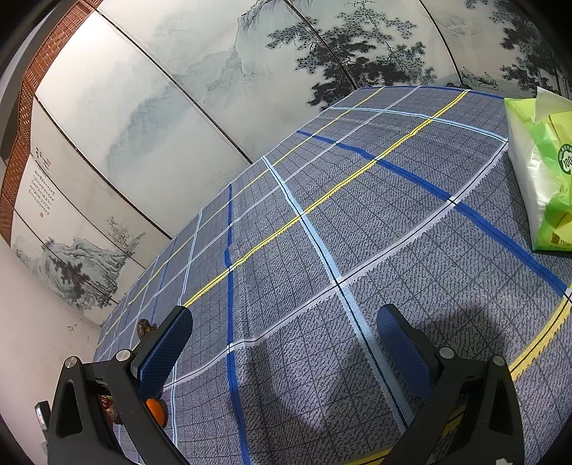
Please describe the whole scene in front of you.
You are looking across a surface covered by a dark cloth with a plaid pattern, with black gripper parts along the bottom edge. A packet sits at the right edge, and a few small brown and orange items are at the lower left. Behind the surface are pale panels with ink-style pictures of trees and mountains.
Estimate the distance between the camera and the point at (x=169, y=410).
6.3 inches
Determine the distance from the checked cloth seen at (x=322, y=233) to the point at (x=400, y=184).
3.3 inches
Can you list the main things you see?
Striped cloth, green-and-white packet, small orange item, brown items, landscape-painted panels, black gripper fingers
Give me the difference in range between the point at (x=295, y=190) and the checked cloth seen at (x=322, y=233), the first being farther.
3.4 inches
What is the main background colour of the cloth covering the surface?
Dark grey-blue
